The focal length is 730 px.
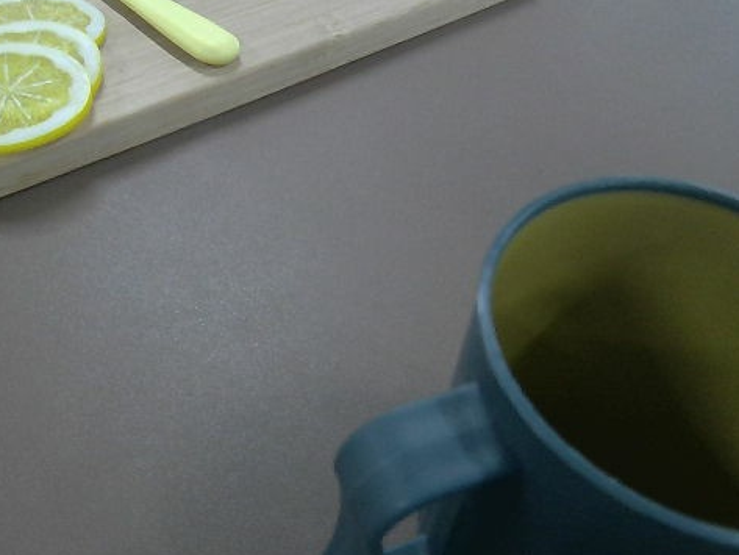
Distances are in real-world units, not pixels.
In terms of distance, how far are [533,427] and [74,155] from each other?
219 mm

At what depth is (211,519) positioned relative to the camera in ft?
0.645

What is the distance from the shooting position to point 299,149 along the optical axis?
11.95 inches

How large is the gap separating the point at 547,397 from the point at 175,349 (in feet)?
0.379

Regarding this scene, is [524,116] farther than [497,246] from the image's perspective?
Yes

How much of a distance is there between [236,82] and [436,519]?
0.208 m

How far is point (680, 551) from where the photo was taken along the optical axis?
11.5cm

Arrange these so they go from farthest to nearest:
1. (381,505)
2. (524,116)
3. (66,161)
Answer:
(524,116) > (66,161) > (381,505)

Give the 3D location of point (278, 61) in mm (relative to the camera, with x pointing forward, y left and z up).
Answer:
(318, 40, 94)

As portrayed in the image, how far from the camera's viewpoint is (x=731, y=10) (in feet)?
1.415

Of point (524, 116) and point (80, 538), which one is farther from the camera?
point (524, 116)

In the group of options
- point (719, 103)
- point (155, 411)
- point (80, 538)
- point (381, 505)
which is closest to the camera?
point (381, 505)

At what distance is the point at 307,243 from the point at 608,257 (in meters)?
0.127

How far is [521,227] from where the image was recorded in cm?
14.7

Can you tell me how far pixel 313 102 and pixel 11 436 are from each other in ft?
0.621

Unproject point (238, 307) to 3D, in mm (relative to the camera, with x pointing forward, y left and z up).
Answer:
(245, 44, -10)

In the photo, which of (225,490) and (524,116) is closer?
(225,490)

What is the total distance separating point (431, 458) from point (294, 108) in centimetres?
22.9

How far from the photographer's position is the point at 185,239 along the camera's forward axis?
26.3 cm

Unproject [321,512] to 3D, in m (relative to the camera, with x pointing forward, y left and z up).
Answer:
(0.201, 0.013, -0.065)

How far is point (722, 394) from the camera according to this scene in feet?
0.573

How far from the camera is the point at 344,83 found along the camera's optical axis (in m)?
0.339

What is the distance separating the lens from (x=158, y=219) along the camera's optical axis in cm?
26.8
